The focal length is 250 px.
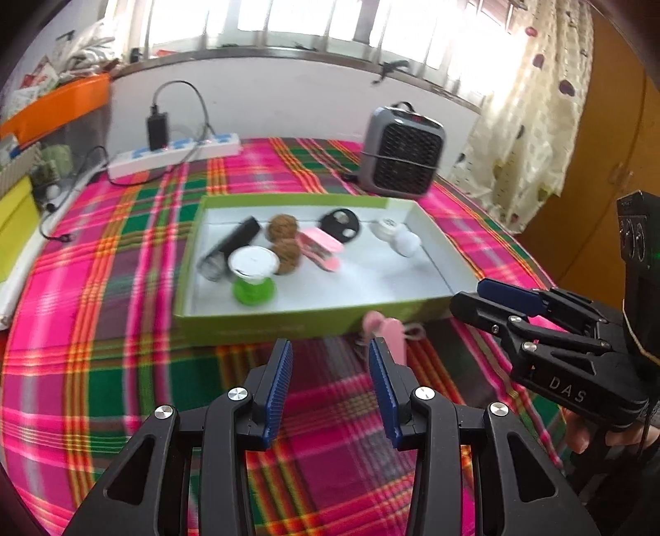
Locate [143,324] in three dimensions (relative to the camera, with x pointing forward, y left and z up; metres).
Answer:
(0.154, 0.143, -0.034)

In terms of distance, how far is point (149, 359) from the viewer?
0.139 meters

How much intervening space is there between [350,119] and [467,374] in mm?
614

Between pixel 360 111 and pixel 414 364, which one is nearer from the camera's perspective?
pixel 414 364

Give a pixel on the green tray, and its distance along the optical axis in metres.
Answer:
(256, 322), 0.147 metres

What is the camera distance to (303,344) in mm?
174

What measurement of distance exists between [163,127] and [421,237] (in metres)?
0.445

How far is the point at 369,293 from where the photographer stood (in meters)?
0.217

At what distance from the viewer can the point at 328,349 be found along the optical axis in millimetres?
175

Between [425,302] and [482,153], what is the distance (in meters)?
0.770

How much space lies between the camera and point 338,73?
45.1cm

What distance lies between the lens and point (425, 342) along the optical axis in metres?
0.194

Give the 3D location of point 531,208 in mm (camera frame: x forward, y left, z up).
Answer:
(653, -703, 252)

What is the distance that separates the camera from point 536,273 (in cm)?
31.4

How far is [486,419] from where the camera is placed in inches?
2.44

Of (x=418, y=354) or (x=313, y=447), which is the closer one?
(x=313, y=447)

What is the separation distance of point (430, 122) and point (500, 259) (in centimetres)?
22.1

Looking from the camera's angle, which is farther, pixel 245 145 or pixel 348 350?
pixel 245 145

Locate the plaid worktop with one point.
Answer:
[103,371]
